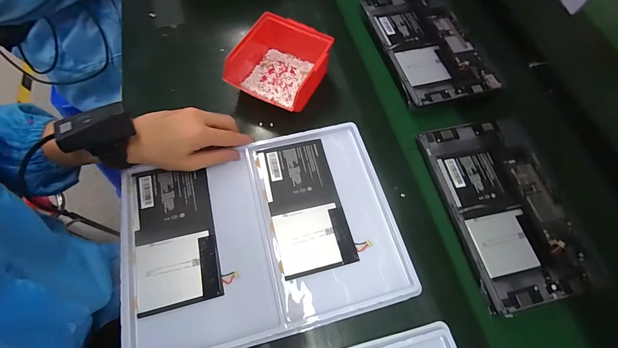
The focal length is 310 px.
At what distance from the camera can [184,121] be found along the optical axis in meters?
0.36

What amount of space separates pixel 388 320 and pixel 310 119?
0.938 feet

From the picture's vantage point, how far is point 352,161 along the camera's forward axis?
16.67 inches

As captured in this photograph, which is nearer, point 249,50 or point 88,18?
point 249,50

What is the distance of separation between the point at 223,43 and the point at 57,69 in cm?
38.2

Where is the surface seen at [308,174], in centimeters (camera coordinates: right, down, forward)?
(-0.1, 0.0, 41.2)

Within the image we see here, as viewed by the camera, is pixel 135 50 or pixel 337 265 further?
pixel 135 50

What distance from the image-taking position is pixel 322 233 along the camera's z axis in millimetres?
380

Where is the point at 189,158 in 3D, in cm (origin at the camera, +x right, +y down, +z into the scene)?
(-14.6, -1.8, 37.6)

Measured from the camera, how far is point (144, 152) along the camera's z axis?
1.178 feet

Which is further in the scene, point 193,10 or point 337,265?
point 193,10

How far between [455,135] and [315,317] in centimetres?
32.7

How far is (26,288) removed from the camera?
203 mm

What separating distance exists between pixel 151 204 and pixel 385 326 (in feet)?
1.04

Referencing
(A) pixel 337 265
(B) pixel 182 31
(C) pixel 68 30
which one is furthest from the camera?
(C) pixel 68 30

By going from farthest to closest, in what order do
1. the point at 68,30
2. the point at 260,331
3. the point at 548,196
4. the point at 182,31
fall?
1. the point at 68,30
2. the point at 182,31
3. the point at 548,196
4. the point at 260,331

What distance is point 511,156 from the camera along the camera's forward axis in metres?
0.45

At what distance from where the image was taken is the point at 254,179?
407mm

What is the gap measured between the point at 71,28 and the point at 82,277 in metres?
0.56

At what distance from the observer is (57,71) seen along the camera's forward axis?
0.64 metres

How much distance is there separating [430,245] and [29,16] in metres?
0.72

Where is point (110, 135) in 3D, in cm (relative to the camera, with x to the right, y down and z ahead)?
(-20.7, -4.0, 32.1)

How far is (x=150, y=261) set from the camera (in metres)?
0.36
